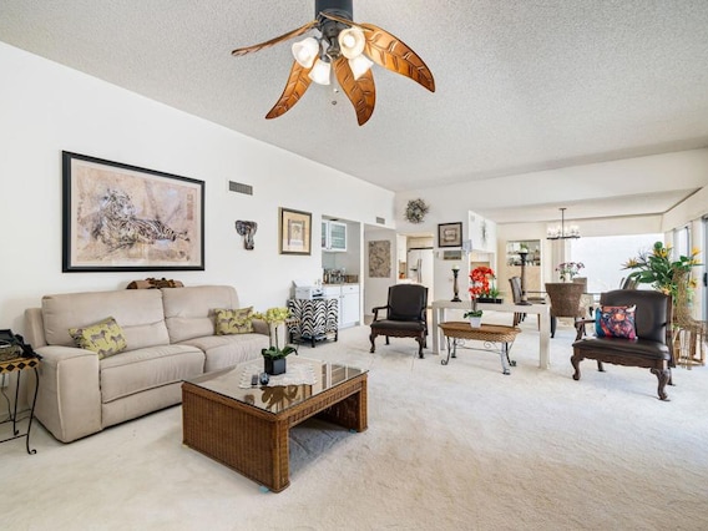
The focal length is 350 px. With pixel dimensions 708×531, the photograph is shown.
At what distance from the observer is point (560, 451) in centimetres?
230

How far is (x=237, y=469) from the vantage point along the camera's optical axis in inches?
79.6

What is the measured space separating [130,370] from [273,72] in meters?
2.80

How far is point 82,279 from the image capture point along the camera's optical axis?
327 centimetres

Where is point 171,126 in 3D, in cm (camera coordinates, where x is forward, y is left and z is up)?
(398, 209, 159)

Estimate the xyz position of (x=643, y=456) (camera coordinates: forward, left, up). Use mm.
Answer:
(2255, -1817, -1201)

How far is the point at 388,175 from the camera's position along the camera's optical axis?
678 centimetres

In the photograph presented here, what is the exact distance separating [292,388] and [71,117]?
10.6 feet

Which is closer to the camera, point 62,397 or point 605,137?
point 62,397

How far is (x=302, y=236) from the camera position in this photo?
5728 millimetres

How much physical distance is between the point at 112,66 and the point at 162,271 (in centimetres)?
201

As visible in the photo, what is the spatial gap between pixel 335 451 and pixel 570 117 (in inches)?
174

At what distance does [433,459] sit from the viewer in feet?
7.17

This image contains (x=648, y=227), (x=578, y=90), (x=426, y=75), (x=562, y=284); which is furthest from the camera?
(x=648, y=227)

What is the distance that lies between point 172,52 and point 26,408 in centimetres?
320

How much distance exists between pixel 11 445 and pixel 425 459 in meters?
2.76

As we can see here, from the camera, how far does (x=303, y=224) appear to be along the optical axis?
18.9 feet

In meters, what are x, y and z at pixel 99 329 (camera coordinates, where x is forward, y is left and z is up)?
(2.82, 2.08, -0.52)

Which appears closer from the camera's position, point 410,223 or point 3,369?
point 3,369

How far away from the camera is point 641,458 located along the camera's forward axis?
7.35 feet

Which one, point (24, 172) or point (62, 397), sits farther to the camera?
point (24, 172)

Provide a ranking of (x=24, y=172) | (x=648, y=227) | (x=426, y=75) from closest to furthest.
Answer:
(x=426, y=75), (x=24, y=172), (x=648, y=227)

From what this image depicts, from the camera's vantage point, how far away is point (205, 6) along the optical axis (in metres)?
2.39
